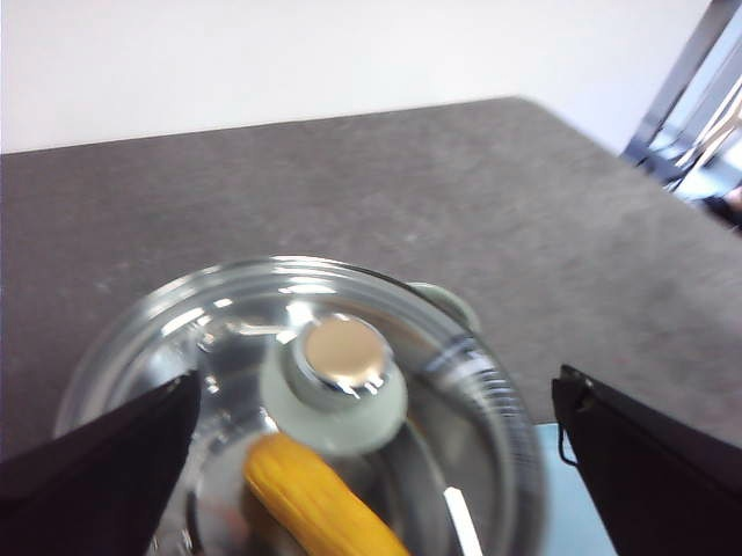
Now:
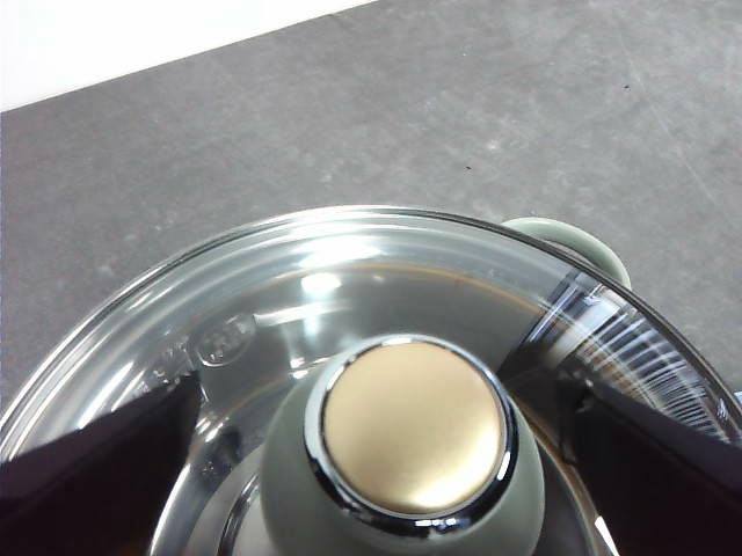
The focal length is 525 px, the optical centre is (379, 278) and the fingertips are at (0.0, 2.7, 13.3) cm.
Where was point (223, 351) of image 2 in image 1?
[214, 342]
